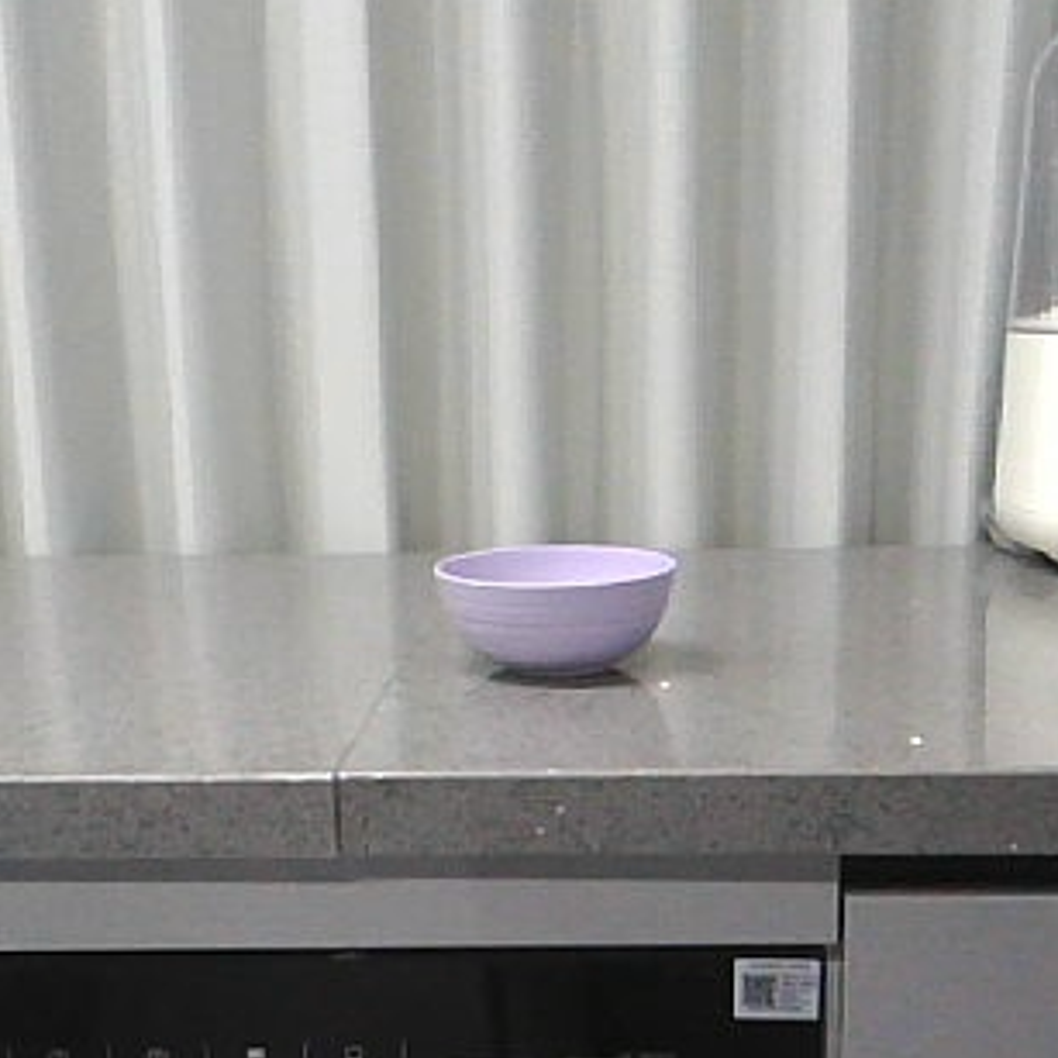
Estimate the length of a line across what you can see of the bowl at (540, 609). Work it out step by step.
True size ≈ 11.2 cm
Edge pixels: (449, 609), (663, 609)
Size in pixels = 663 - 449 = 214 px
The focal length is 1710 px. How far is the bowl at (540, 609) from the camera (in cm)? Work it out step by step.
Depth = focal length · true size / size in pixels = 1710 · 11.2 / 214 = 89.5 cm
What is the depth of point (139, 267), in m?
1.339
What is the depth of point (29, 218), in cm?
130.9
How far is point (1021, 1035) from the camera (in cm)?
77.5
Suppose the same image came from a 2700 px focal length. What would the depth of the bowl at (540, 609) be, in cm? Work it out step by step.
Depth = focal length · true size / size in pixels = 2700 · 11.2 / 214 = 141.3 cm
